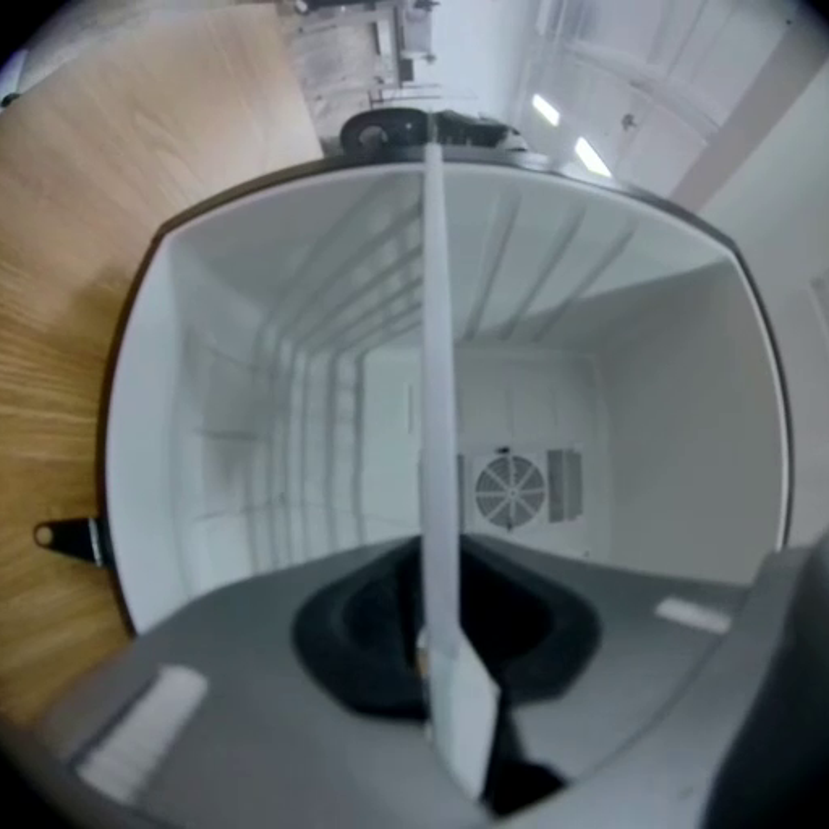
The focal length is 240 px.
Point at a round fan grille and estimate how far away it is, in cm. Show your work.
Location: (510, 484)
Edges: (484, 517), (535, 466)
Span in pixels = sqrt((535 - 484)**2 + (517 - 466)**2) = 72 px
True span ~ 8.1 cm
Distance = focal length * true span / span in pixels = 240 * 8.1 / 72 = 27.0 cm
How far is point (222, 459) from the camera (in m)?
0.153
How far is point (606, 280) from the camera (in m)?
0.157
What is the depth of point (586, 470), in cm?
26.9
